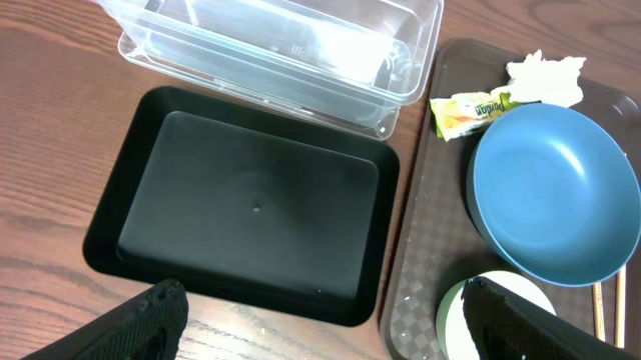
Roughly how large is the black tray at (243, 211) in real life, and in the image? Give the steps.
Actual size: about 27.7 cm
Opposite edges: (111, 174), (387, 234)
Size in pixels = sqrt((387 - 111)^2 + (234 - 174)^2) = 282 px
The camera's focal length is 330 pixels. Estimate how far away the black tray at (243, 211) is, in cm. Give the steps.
Depth = focal length * actual size / size in pixels = 330 * 27.7 / 282 = 32.4 cm
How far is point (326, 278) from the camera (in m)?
0.339
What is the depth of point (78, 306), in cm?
30.4
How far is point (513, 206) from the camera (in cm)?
38.5
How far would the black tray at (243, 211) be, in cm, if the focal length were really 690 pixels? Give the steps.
Depth = focal length * actual size / size in pixels = 690 * 27.7 / 282 = 67.8 cm
